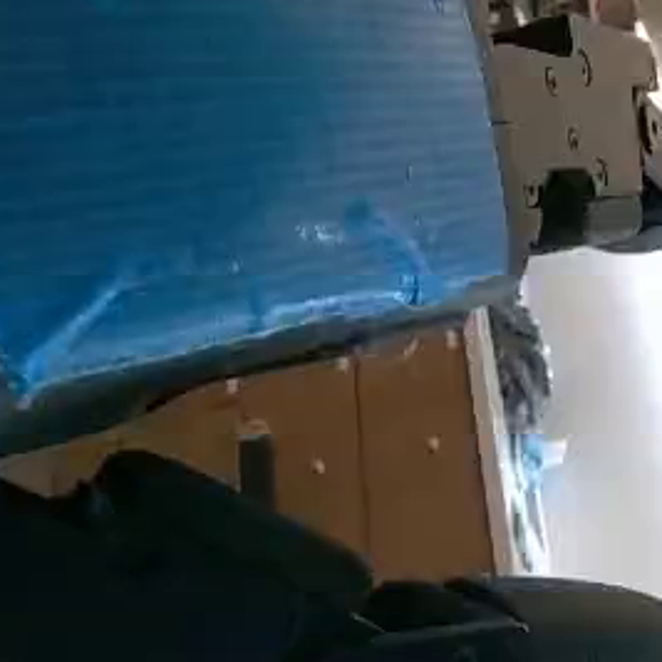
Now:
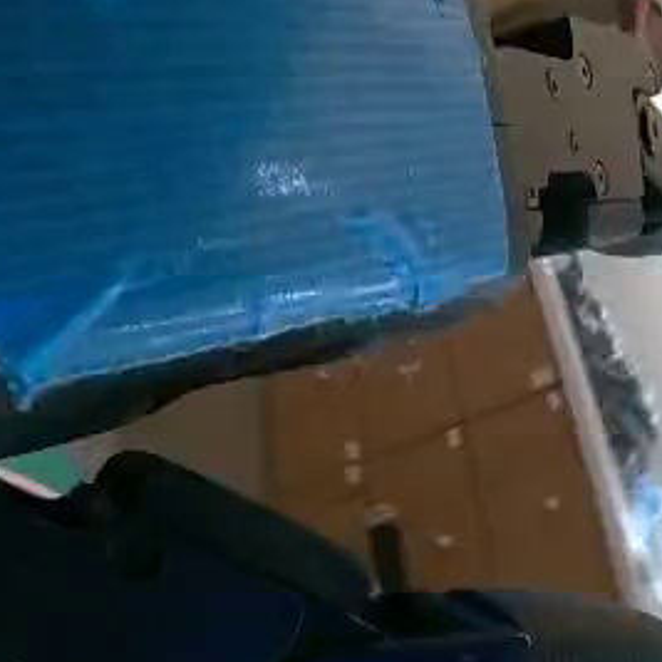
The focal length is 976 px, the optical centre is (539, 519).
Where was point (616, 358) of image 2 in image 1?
[519, 305]
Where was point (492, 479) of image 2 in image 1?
[376, 410]
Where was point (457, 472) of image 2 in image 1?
[341, 397]
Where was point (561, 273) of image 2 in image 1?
hidden
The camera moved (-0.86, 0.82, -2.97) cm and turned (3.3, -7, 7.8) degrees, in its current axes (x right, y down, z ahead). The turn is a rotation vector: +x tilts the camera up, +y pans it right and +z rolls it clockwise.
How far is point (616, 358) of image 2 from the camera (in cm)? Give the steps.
Same point in image 1: (519, 305)
Lens distortion: small
Without the rotation = (519, 305) rotated by (-3.3, 7, -7.8) degrees = (613, 359)
Parallax in x = 613 − 616 = -3 px, too small to triangulate
Depth by eye ≈ 278.1 cm
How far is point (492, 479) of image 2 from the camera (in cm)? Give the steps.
Same point in image 1: (376, 410)
Lens distortion: small
Without the rotation = (376, 410) rotated by (-3.3, 7, -7.8) degrees = (488, 482)
Parallax in x = 488 − 492 = -4 px, too small to triangulate
Depth by eye ≈ 234.5 cm
